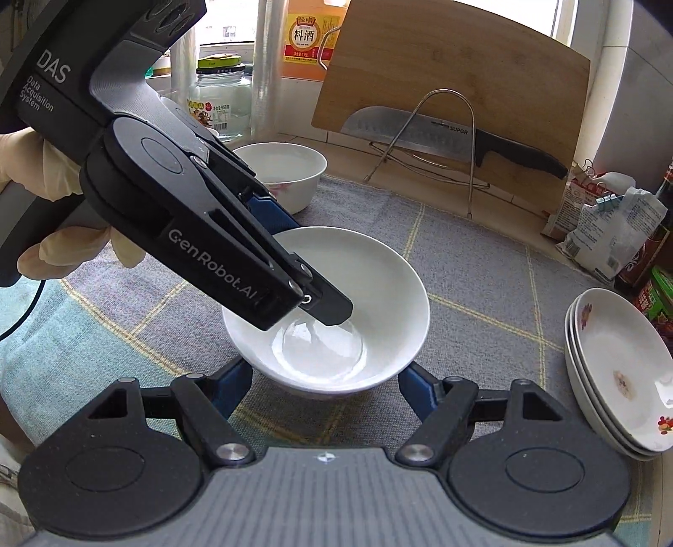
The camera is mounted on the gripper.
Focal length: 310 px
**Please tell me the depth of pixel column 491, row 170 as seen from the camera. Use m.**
Its depth is about 0.335 meters.

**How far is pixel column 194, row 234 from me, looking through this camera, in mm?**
76 millimeters from the camera.

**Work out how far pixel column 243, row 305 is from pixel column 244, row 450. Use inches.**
About 1.9 inches.

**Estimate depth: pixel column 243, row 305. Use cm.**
About 9.5 centimeters from the camera.

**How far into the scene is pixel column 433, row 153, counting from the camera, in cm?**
35.2 centimeters, roughly.

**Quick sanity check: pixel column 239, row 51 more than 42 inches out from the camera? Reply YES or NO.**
NO

